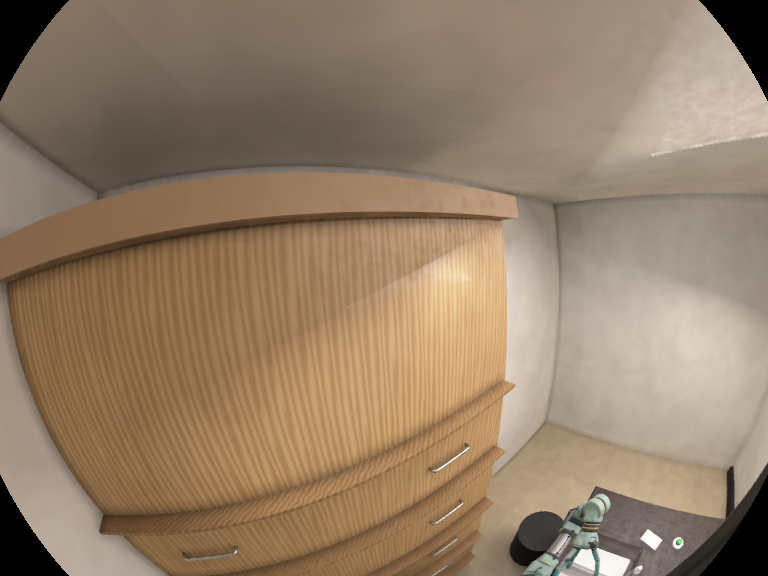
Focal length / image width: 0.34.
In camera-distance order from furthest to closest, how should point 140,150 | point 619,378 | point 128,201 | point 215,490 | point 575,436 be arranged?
1. point 575,436
2. point 619,378
3. point 140,150
4. point 215,490
5. point 128,201

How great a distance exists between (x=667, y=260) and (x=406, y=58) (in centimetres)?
252.9

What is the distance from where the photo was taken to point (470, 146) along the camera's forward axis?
0.824 m

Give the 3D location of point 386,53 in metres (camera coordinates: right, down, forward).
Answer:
(0.005, -0.428, 0.332)

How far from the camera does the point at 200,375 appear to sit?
0.337m

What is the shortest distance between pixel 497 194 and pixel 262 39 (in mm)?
670

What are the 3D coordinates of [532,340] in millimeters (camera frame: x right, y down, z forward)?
(1282, 453, 1938)

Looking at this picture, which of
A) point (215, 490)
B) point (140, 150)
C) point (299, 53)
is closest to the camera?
point (299, 53)

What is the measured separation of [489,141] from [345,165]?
0.564 meters

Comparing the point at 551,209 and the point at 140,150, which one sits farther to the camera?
the point at 551,209

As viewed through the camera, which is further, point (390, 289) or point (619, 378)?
point (619, 378)

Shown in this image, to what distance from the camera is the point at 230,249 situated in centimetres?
36.2

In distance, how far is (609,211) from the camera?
163.9cm

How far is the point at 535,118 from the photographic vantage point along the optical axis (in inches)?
22.00

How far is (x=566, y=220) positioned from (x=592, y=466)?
251.9 cm

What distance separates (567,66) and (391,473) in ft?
3.490

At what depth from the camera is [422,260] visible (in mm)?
572

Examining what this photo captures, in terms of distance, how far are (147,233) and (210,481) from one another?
0.471 meters

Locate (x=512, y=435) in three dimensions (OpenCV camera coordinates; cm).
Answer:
(122.5, 140.7, 196.3)

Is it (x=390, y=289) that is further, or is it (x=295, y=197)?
(x=390, y=289)

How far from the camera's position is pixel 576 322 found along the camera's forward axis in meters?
2.108

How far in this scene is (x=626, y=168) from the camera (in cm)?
82.2

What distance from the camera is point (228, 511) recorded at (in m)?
0.321
